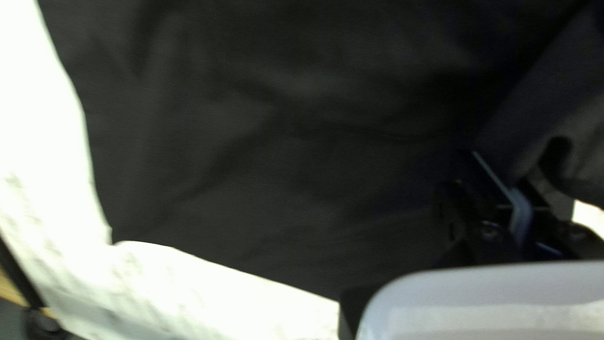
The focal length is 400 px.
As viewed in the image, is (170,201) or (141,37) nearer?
(141,37)

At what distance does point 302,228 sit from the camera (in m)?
0.338

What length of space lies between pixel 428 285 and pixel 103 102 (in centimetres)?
31.7

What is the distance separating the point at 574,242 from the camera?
105 mm

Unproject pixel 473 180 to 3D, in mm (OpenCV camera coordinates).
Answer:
(55, 4, 130)

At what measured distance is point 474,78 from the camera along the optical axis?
8.64 inches

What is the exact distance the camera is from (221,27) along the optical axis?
0.838 feet

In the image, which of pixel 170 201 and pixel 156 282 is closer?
pixel 170 201

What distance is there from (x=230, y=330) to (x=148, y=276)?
0.409 feet

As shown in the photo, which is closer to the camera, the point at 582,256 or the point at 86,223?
the point at 582,256

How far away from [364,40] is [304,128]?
7.4cm

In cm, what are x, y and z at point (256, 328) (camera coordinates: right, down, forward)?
(-5.5, 19.4, 49.2)

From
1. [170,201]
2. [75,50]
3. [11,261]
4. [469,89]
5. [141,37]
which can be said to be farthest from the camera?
[11,261]

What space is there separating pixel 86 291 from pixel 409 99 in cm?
57.1

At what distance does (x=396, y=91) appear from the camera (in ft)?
0.775

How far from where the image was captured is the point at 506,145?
0.485ft

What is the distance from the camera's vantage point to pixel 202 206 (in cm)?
36.5

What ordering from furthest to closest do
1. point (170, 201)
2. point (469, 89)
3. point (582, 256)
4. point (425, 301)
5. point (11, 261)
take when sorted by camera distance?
point (11, 261) → point (170, 201) → point (469, 89) → point (582, 256) → point (425, 301)

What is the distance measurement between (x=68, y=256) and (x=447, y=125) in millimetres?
527

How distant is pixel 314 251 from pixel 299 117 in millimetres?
133

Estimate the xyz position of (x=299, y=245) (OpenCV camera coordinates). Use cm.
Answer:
(-0.2, 6.7, 35.3)

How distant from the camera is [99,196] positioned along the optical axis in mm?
398

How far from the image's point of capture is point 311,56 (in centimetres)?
24.3
